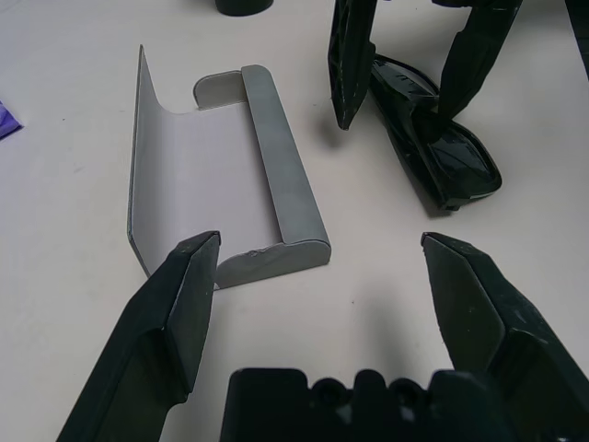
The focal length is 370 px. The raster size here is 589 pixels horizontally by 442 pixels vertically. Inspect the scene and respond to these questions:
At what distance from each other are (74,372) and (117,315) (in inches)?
1.15

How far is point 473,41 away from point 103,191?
228 millimetres

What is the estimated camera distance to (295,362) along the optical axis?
0.506 ft

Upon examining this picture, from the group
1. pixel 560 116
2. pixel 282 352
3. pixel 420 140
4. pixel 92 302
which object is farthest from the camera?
pixel 560 116

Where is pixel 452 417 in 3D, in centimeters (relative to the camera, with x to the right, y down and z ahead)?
(2.5, 3.0, 5.6)

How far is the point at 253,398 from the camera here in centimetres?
6.0

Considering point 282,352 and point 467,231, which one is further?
point 467,231

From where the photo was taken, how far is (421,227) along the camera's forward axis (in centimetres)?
18.9

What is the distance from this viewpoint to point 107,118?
0.28 metres

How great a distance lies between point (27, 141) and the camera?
266 mm

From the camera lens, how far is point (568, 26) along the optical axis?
0.957 feet

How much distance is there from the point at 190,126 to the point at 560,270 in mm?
236

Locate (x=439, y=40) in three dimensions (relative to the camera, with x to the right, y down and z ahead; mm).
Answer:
(119, -150, 297)

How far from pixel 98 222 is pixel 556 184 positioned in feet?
0.86

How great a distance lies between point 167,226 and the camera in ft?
0.65

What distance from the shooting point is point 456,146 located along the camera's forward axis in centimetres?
20.5

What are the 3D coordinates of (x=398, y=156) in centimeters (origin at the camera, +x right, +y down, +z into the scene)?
(6.3, -4.0, 22.1)

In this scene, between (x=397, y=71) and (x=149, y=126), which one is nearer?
(x=149, y=126)

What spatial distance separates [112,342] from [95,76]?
0.31m

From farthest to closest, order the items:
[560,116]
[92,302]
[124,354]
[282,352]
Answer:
[560,116], [92,302], [282,352], [124,354]

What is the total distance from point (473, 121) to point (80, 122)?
0.28 metres

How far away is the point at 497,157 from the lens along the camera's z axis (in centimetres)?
21.3
